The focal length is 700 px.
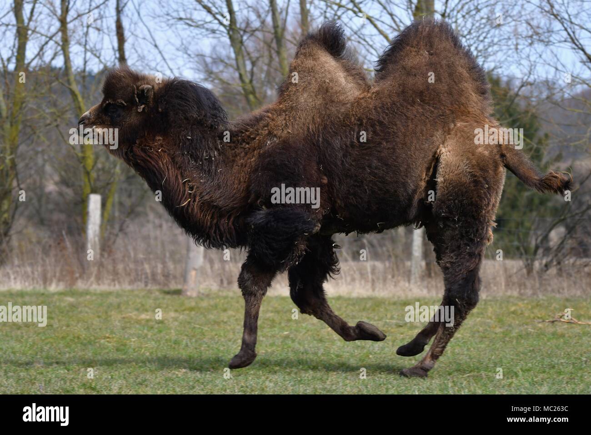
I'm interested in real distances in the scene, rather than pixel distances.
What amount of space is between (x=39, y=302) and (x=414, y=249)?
324 inches

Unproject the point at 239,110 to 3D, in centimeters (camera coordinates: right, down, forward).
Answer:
(-151, -291, 1909)

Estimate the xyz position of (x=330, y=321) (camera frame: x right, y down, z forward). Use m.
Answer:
(0.36, 1.06, 7.18)

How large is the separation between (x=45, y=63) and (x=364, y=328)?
51.0 ft

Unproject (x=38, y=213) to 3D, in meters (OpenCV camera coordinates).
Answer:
(-11.44, -0.17, 31.28)

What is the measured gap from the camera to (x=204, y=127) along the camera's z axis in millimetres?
6789

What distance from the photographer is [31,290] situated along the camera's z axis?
1548 cm

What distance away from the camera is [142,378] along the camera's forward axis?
20.6 feet

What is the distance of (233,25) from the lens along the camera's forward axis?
59.0 feet

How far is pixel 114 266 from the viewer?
16.9 meters

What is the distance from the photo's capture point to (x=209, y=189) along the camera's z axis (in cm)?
659

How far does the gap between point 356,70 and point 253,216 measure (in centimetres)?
185

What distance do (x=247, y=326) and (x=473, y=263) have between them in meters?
2.14

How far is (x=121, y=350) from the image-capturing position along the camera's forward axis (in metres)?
8.34

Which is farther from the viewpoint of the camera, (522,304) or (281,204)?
(522,304)

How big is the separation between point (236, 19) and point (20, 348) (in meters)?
12.1

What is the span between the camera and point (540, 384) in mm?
6168

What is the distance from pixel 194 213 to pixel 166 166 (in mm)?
529

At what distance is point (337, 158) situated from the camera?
6.40 meters

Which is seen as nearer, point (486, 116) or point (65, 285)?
point (486, 116)

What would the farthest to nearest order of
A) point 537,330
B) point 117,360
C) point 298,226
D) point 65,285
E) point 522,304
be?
point 65,285
point 522,304
point 537,330
point 117,360
point 298,226

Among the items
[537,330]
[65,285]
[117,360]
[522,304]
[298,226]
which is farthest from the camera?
[65,285]
